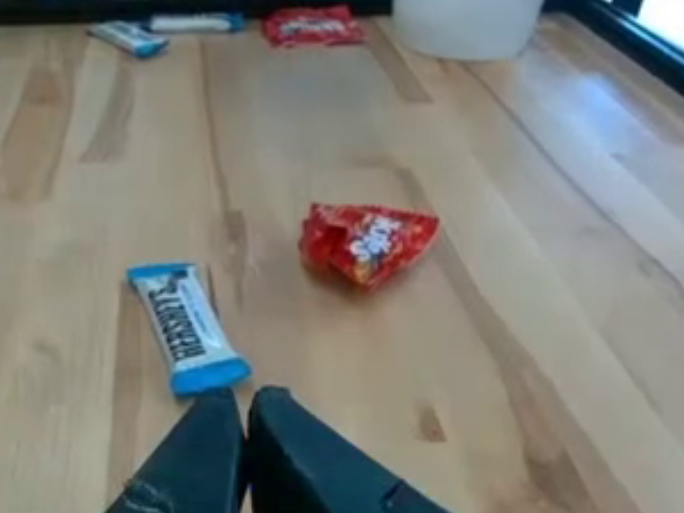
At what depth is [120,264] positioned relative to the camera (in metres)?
0.379

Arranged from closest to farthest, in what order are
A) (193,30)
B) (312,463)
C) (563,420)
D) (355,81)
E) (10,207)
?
(312,463), (563,420), (10,207), (355,81), (193,30)

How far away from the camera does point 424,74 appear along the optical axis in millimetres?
641

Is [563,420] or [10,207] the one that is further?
[10,207]

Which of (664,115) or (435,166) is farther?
(664,115)

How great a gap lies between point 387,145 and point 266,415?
0.443 m

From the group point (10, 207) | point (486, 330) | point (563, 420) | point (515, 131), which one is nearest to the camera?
point (563, 420)

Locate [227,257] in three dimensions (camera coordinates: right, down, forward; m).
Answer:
(-0.061, 0.001, 0.394)

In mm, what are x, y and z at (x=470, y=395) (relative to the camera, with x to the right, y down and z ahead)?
(52, 59, 330)

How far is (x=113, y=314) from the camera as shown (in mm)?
345

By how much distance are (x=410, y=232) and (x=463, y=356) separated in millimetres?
75

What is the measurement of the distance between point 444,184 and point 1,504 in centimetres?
32.7

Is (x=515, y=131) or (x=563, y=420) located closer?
(x=563, y=420)

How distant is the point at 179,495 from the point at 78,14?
0.708m

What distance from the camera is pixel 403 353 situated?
34.8cm

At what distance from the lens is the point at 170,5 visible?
69.7 cm

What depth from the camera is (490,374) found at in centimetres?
34.3

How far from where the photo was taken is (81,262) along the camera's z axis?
378mm

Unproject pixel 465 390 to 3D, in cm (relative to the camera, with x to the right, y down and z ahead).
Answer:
(5.1, 5.8, 33.3)

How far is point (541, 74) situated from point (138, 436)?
49.0 cm

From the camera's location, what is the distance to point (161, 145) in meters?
0.498

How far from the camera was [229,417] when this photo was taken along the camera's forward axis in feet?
0.300

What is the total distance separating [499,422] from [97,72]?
0.441 metres
